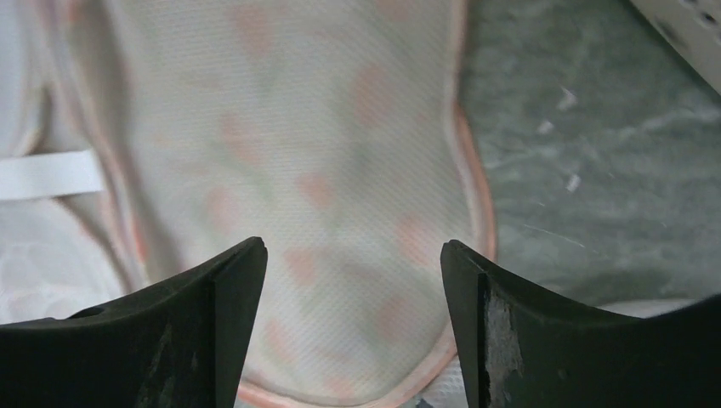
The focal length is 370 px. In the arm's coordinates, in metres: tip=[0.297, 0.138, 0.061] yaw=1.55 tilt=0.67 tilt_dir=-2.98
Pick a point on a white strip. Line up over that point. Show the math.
White strip: pixel (56, 174)
Spot straight below the gripper: (370, 215)
Gap right in the image ≈ -0.169 m
Gap up in the image ≈ 0.023 m
Image right, in the arm's axes = (cos(yaw), sin(yaw)) = (cos(1.55), sin(1.55)) = (0.021, 1.000)
Image up, in the arm's axes = (-sin(yaw), cos(yaw)) = (-1.000, 0.021)
Move = gap right × image right + gap up × image up = -0.169 × (0.021, 1.000) + 0.023 × (-1.000, 0.021) = (-0.027, -0.169) m
Goal = tip + move = (0.297, 0.138) + (-0.027, -0.169) = (0.270, -0.031) m
Distance to move = √((-0.027)² + (-0.169)²) = 0.171 m
Lined up to begin with (within 0.02 m)? 0.171 ≥ 0.02, so no
